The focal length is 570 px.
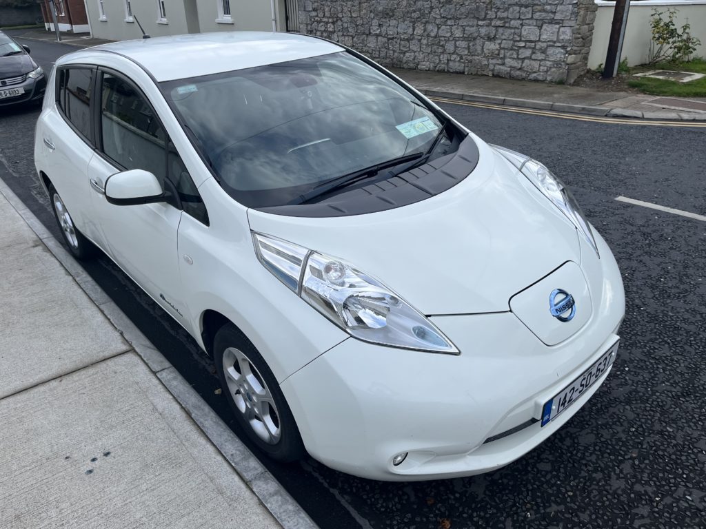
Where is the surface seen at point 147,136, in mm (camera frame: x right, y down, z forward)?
(-1080, -671, 2996)

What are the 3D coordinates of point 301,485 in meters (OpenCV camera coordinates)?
(-0.23, 0.98, 2.53)

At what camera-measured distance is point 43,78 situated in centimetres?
1093

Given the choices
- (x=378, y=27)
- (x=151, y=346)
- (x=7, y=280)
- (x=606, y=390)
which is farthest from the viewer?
(x=378, y=27)

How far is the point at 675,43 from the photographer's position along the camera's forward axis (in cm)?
1213

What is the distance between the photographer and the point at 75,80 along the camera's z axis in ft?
13.0

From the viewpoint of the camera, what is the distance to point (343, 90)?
3.26 m

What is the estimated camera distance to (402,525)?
2.31 metres

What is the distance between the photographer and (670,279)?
3.97 meters

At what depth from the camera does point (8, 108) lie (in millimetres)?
10594

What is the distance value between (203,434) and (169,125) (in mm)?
1511

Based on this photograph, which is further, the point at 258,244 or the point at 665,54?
the point at 665,54

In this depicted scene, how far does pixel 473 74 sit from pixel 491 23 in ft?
3.73

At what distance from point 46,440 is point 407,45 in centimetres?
1303

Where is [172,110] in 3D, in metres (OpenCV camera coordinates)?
(-0.89, -0.75, 2.79)

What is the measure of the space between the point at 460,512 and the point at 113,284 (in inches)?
123

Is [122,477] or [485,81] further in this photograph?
[485,81]

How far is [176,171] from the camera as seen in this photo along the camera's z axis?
2.75m

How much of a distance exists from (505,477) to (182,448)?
148 centimetres

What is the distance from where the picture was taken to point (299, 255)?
2.26 m

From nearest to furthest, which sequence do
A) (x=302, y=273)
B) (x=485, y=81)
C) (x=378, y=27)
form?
(x=302, y=273) → (x=485, y=81) → (x=378, y=27)

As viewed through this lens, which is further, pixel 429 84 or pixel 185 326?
pixel 429 84

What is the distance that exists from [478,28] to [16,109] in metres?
9.47
